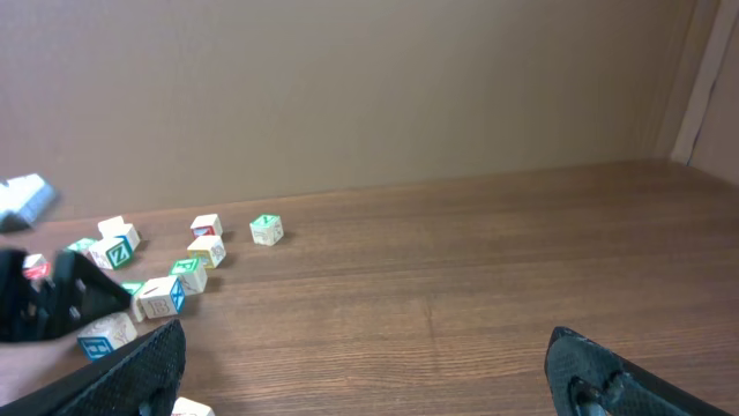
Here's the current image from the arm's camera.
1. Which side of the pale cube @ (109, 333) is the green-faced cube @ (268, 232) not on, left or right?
left
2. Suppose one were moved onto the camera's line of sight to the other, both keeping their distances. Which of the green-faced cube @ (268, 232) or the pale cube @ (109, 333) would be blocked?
the green-faced cube
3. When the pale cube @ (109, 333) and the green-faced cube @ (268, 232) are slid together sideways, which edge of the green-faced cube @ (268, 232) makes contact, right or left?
left
